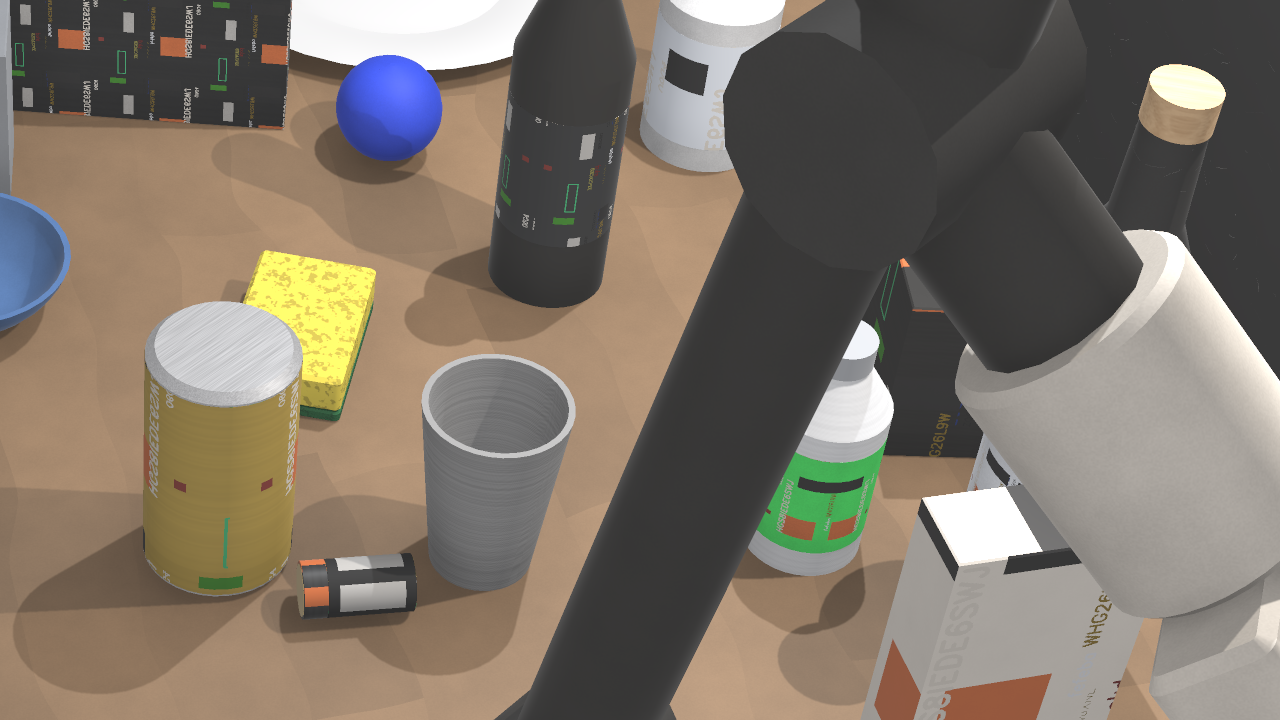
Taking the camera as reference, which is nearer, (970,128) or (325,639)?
(970,128)

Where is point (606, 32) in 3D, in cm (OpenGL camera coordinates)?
(-1.6, 15.5, -125.3)

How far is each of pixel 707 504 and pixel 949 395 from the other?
1.495 ft

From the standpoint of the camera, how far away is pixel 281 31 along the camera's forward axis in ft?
4.558

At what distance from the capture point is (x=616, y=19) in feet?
4.119

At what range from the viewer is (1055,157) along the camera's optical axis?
649mm

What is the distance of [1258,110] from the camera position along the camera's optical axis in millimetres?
1635

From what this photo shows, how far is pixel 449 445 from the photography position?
112.9 centimetres

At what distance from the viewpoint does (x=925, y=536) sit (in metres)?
1.018

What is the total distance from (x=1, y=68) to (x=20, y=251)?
3.57 inches

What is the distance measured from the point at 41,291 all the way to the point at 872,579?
42.7 cm

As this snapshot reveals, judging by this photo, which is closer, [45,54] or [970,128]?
[970,128]

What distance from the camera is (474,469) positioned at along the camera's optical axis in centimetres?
113.2

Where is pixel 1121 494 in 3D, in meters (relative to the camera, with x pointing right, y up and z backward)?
(0.120, -0.034, -0.658)

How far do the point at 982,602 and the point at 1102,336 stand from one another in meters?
0.379

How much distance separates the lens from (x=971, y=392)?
67.0 centimetres

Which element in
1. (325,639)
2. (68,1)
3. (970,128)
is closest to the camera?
(970,128)
